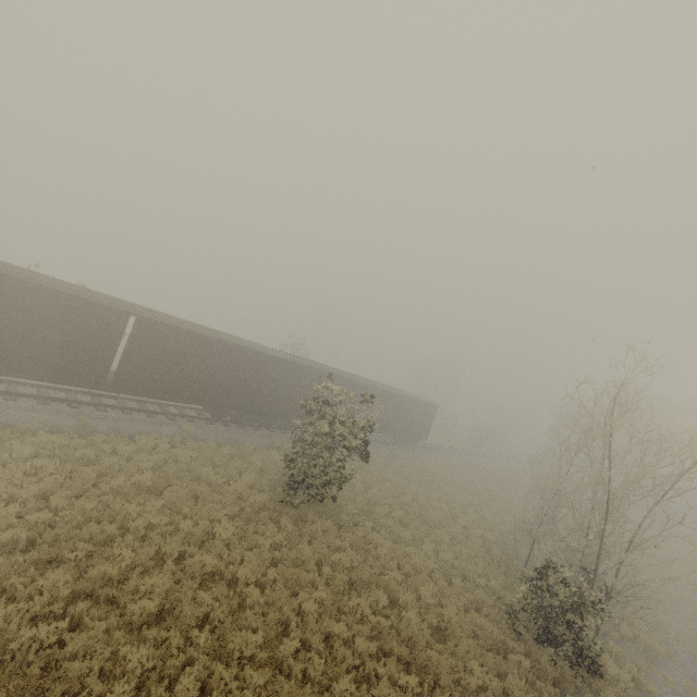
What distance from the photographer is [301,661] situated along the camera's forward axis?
764cm

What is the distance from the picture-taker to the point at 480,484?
31.2 metres

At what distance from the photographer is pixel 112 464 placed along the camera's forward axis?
1248cm

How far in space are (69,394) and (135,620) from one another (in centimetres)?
1288

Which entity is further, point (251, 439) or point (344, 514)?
point (251, 439)

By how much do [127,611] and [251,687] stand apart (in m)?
2.99

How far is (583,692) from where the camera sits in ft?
32.9

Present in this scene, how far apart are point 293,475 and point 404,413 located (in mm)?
18668

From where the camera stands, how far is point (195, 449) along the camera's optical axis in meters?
16.3

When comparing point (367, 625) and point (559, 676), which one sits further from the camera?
point (559, 676)

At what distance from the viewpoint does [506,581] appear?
1406 cm

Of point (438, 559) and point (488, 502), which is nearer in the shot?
point (438, 559)

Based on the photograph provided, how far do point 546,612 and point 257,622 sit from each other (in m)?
8.94

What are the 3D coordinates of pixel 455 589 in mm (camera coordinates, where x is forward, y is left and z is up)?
(12539, -3860, -8679)

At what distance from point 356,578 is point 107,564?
6.95m

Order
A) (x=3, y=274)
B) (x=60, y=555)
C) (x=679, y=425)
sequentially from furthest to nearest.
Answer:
(x=679, y=425) > (x=3, y=274) > (x=60, y=555)

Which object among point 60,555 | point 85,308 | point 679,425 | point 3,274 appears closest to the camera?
point 60,555

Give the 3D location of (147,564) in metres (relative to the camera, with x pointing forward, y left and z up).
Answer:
(8.90, 5.13, -5.52)

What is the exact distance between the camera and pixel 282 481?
16859 mm

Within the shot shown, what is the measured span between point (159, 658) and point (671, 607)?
25.0 meters

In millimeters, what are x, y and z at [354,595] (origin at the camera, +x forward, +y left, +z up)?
(9875, -170, -6990)

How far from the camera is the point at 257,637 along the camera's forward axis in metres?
7.84
